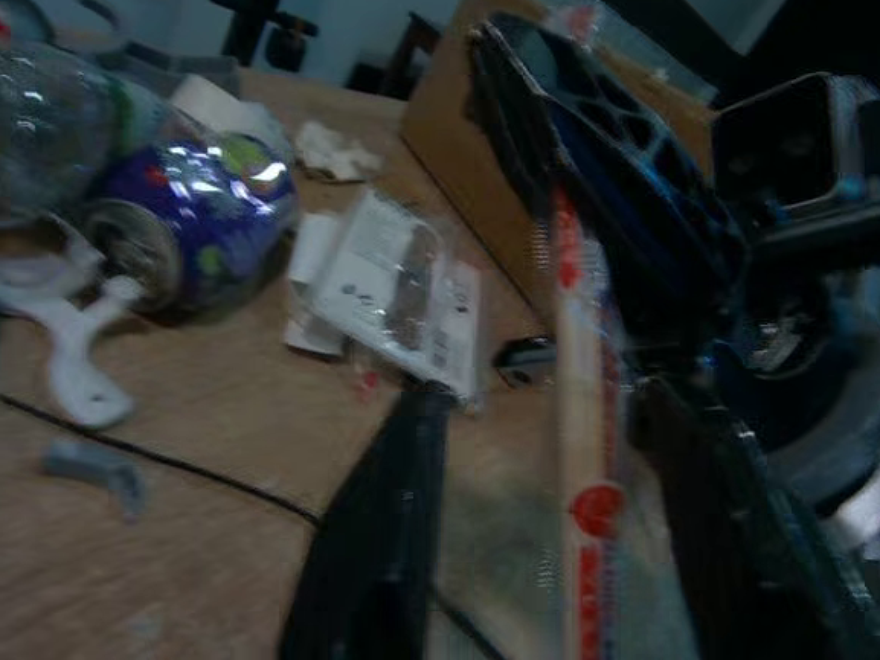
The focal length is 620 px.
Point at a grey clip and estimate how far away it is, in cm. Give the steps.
Position in the image: (96, 465)
Opposite edges: (51, 446), (144, 499)
Size in pixels = sqrt((144 - 51)^2 + (499 - 446)^2) = 107 px
Physical size: about 3.1 cm
Distance from the camera = focal length * physical size / size in pixels = 620 * 3.1 / 107 = 18.0 cm
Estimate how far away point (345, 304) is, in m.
0.316
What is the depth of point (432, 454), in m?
0.084
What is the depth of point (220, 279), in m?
0.272
